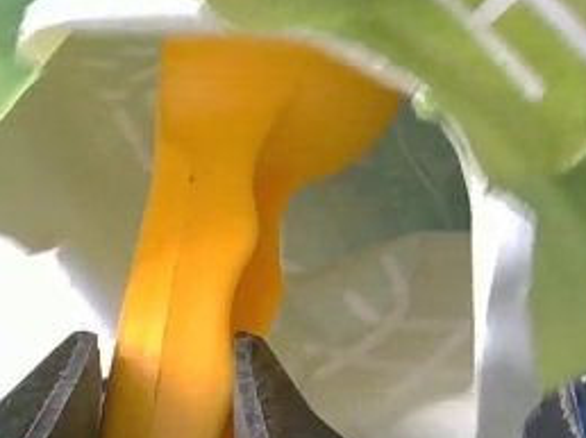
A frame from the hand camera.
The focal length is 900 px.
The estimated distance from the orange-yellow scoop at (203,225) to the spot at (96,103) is 3 cm.
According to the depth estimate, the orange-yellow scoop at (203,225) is 15 cm from the camera.
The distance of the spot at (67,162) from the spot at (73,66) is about 2 cm.
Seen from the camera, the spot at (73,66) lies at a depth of 16 cm.
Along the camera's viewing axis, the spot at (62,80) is 16 cm out.
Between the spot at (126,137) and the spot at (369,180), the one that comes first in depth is the spot at (126,137).
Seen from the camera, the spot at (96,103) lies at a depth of 16 cm.
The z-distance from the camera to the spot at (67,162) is 16 cm.
